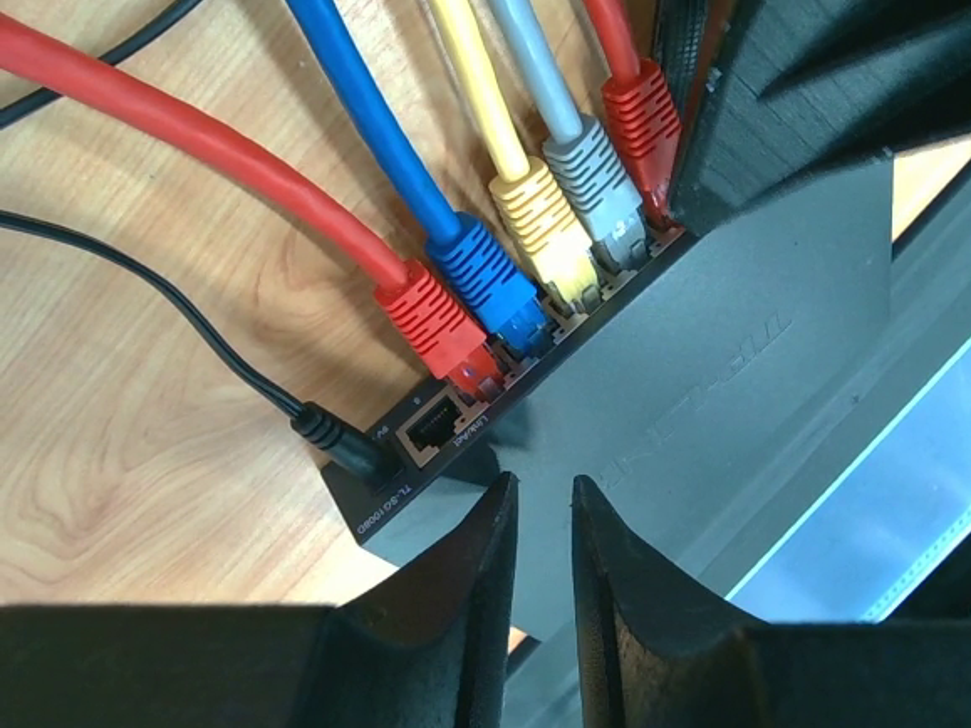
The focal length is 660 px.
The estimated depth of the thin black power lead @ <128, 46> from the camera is 8.8 centimetres.
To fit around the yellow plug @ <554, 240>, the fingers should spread 1.4 centimetres.
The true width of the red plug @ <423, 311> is 1.2 centimetres.
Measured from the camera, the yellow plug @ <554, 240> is 13.1 centimetres away.
